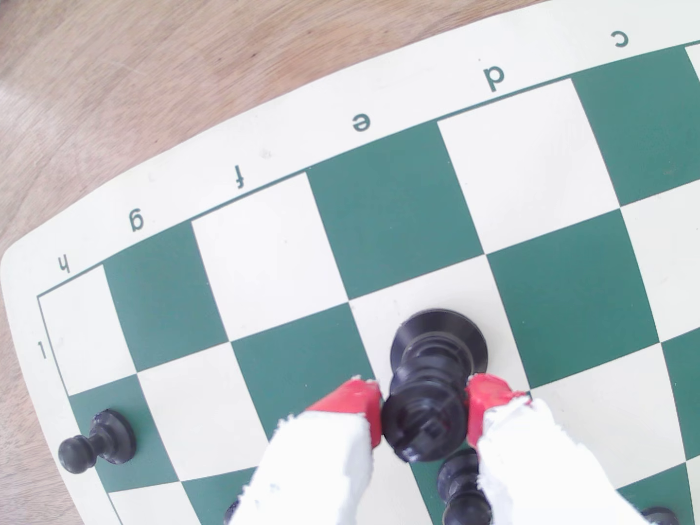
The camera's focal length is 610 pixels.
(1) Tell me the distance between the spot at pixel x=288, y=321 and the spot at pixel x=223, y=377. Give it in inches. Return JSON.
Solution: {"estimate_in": 1.1}
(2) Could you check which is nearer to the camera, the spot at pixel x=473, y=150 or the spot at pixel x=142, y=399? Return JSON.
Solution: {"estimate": "spot at pixel x=473, y=150"}
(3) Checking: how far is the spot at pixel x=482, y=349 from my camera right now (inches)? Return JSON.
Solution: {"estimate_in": 5.8}
